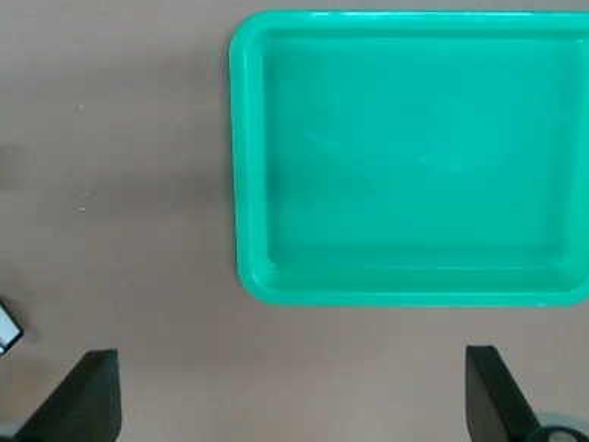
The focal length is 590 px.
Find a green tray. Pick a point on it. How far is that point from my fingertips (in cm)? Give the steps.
Where the fingertips would meet: at (292, 357), depth ≈ 16.4 cm
Green tray: at (427, 155), depth ≈ 52.8 cm
Ahead = object depth - fingertip depth = 52.8 - 16.4 = 36.4 cm
Right of the fingertips ≈ 9.7 cm
Down from the fingertips ≈ -4.9 cm
Total distance = sqrt(ahead^2 + right^2 + down^2) = sqrt(36.4^2 + 9.7^2 + (-4.9)^2) = 38.0 cm
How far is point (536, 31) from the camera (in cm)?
48.7
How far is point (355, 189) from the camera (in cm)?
53.7
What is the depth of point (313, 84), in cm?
51.4
